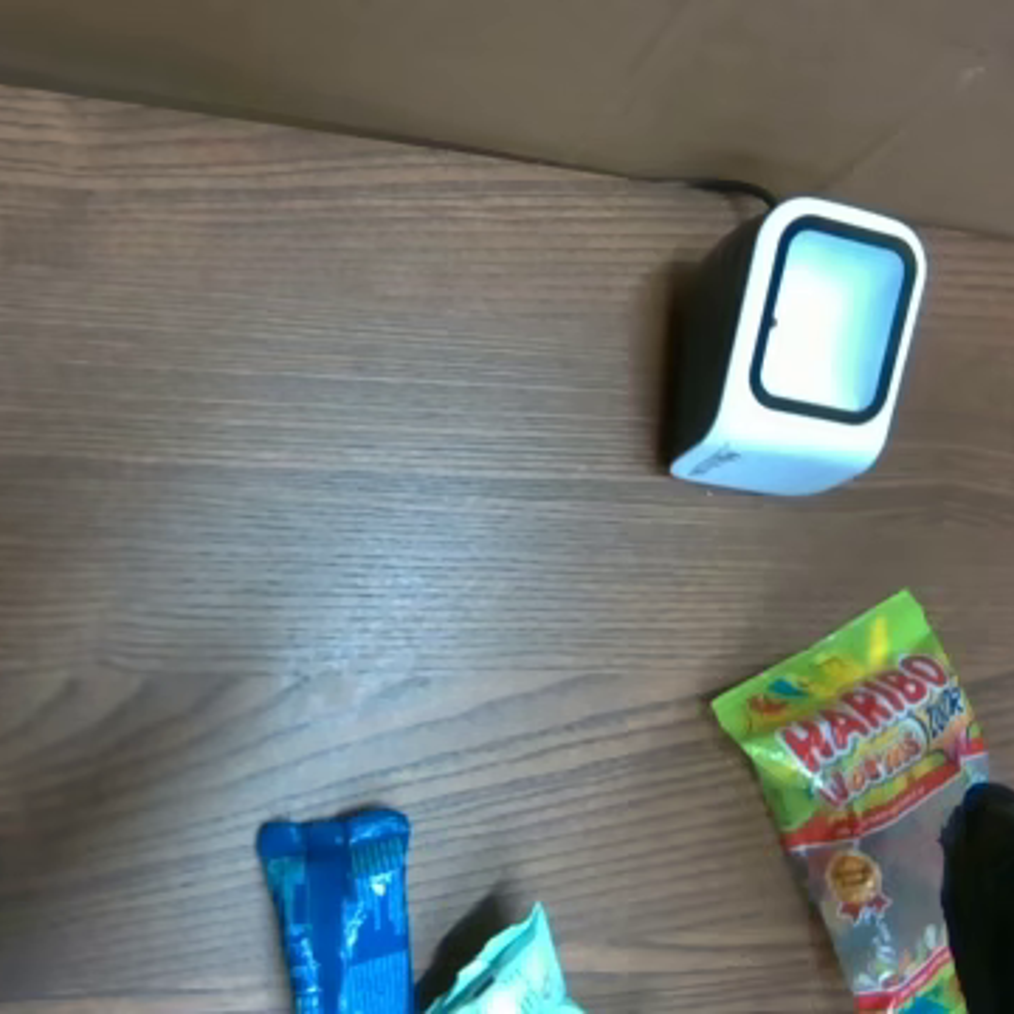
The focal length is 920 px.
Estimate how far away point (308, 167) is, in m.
0.43
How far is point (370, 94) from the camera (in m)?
0.42
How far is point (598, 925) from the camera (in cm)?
41.5
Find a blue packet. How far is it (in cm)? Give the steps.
Location: (330, 860)
Opposite edges: (279, 916), (403, 912)
Span in the image = √((403 - 279)² + (916 - 912)²) = 124 px
Physical span ≈ 4.9 cm
Distance = focal length × physical span / span in the image = 920 × 4.9 / 124 = 36.4 cm
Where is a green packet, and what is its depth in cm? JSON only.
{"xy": [852, 722], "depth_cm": 46.3}
